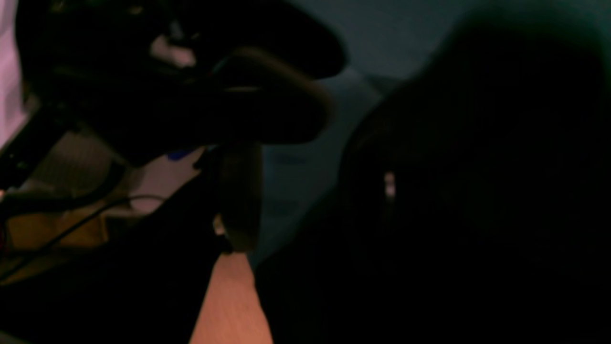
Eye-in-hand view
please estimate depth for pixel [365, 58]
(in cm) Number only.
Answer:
21.6
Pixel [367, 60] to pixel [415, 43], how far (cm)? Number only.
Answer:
3.7
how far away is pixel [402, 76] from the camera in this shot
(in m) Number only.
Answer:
0.196
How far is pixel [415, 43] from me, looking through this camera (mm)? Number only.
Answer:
197
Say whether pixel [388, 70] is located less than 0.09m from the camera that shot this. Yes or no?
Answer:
no
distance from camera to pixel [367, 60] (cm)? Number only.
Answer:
21.5
